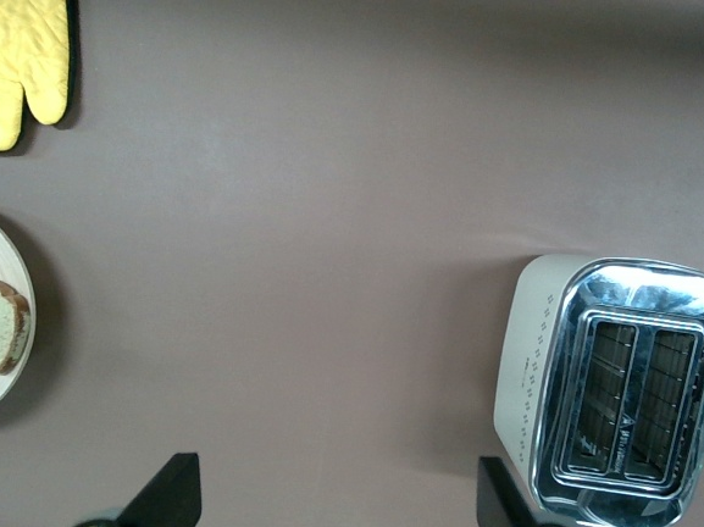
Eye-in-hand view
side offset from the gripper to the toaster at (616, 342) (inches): 9.3 to the right
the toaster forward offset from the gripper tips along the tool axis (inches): 10.4
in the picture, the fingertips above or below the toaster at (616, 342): below
